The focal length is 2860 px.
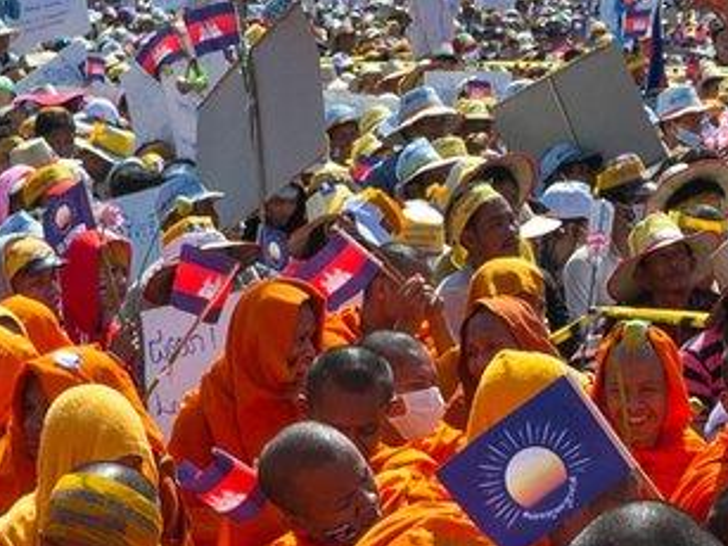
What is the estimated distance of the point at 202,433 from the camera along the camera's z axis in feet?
25.2

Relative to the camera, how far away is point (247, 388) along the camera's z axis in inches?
298

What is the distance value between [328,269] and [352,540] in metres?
2.91

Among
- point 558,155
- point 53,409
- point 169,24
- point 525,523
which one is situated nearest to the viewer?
point 525,523

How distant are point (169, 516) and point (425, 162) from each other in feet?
22.1

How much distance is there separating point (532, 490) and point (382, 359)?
1828 mm

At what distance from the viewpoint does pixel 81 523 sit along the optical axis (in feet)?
16.7

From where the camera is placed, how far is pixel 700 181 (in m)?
10.9

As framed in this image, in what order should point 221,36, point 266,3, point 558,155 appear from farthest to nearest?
point 266,3 > point 221,36 > point 558,155

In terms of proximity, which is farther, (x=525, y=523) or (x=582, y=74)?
(x=582, y=74)

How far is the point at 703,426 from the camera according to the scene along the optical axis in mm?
8035

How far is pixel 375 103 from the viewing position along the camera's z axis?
17411mm

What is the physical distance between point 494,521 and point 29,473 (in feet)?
6.76

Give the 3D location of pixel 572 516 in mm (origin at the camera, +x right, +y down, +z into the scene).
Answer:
(361, 421, 4949)

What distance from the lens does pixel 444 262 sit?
9932mm

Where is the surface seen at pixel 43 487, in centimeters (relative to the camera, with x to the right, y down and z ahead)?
(-65, 44, 593)

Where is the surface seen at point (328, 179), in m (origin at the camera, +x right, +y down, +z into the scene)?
(-0.15, -0.39, 11.87)

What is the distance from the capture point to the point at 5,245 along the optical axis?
31.7 feet

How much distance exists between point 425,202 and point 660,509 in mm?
7325

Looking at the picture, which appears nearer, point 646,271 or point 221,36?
point 646,271

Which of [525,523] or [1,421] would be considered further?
[1,421]

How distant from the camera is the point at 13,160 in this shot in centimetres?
1376

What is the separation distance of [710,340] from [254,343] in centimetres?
159
